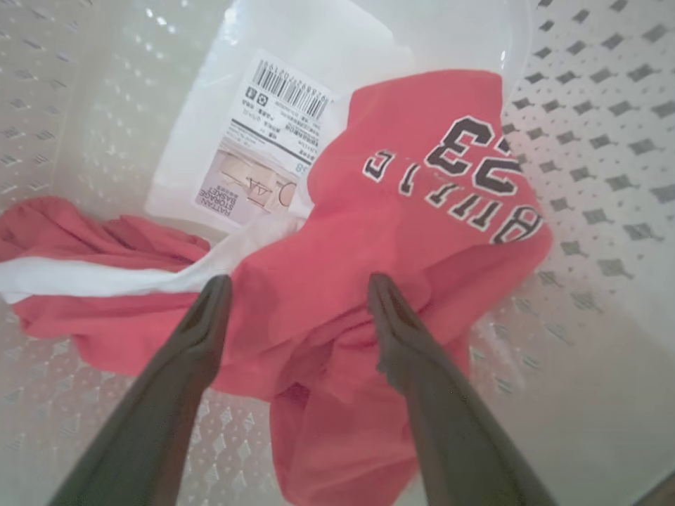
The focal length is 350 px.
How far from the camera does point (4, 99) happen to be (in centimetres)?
11.2

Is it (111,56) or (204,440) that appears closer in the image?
(111,56)

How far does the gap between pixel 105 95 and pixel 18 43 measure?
0.142 feet

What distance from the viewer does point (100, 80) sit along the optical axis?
144 millimetres

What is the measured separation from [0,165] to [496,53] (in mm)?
216

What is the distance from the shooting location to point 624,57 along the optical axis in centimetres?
11.3

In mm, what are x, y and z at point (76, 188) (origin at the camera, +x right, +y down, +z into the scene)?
(-131, -32, 159)

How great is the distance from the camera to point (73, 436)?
0.15 m

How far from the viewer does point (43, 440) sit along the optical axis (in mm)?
139

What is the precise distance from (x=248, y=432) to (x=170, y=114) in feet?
0.59

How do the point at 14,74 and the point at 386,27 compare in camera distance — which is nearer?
the point at 14,74

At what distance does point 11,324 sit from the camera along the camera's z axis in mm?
146

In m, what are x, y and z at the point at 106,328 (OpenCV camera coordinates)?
(-0.099, 0.033, 0.140)

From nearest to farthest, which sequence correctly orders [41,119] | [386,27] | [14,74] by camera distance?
[14,74] → [41,119] → [386,27]

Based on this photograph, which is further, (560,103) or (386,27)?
(386,27)

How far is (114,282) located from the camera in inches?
5.33

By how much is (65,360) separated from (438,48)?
0.24 metres

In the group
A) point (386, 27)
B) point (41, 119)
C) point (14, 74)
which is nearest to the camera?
point (14, 74)

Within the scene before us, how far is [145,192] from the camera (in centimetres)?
17.8

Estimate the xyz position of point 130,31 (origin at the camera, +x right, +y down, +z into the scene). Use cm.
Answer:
(-9.2, -9.9, 14.0)

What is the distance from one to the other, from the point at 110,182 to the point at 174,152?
0.119 ft

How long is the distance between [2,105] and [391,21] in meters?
0.17

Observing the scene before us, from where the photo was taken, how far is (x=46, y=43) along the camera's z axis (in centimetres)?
11.4
